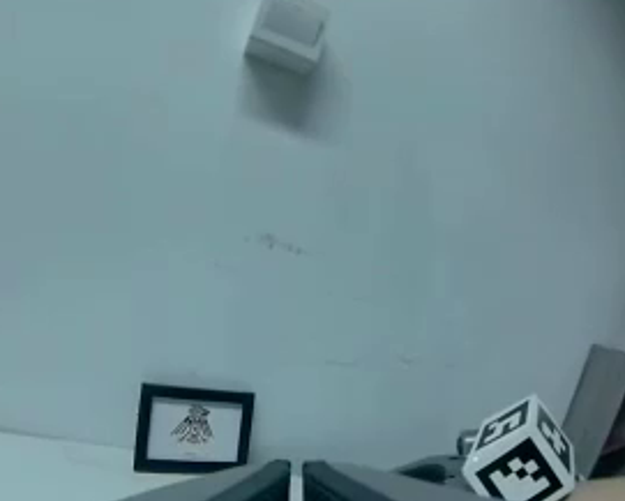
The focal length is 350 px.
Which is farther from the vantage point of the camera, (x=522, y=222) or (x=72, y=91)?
(x=522, y=222)

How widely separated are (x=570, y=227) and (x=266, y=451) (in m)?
0.791

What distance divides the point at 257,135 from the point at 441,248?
33.9cm

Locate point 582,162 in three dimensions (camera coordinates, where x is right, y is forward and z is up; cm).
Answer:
(62.9, 71.6, 21.8)

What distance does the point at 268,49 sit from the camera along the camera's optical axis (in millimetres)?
399

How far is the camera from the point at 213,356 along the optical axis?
43.1cm

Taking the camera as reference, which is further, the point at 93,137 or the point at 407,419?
the point at 407,419

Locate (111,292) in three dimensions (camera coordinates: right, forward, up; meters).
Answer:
(-0.240, 0.376, -0.046)

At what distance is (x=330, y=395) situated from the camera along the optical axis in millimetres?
505

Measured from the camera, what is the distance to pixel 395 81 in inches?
19.78

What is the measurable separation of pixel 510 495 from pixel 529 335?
1.893 feet

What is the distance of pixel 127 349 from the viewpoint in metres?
0.387

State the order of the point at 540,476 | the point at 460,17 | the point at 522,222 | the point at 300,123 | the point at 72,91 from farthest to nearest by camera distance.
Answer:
the point at 522,222 > the point at 460,17 > the point at 300,123 > the point at 72,91 > the point at 540,476

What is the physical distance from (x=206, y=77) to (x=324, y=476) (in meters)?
0.439

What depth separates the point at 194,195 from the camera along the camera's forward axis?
40.8cm

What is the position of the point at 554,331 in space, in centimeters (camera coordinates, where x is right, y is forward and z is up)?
(57.6, 73.0, -17.6)

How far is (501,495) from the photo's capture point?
0.212 meters

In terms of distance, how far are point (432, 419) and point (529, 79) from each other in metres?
0.690

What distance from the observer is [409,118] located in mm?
516

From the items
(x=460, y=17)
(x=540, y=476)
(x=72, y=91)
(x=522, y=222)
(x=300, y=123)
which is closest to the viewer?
(x=540, y=476)

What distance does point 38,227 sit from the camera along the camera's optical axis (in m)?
0.338

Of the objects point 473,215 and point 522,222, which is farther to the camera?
point 522,222

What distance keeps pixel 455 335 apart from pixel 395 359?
0.134 m
